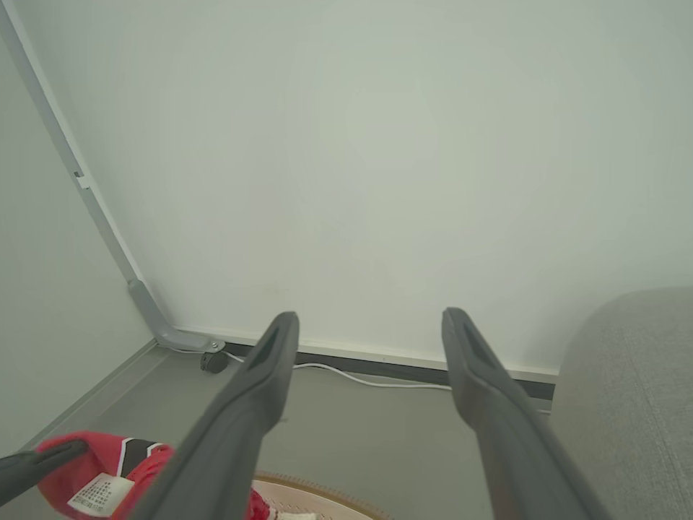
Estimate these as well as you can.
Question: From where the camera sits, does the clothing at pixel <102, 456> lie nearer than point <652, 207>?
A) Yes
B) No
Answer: A

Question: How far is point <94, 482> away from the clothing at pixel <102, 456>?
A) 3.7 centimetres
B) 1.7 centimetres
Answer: B

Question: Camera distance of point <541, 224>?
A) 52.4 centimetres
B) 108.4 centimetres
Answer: A

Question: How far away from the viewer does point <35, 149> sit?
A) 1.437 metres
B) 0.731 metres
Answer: B

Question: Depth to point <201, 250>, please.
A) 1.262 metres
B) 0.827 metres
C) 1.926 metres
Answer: B

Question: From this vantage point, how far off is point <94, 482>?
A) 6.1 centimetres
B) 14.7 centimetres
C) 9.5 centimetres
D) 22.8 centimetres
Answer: D

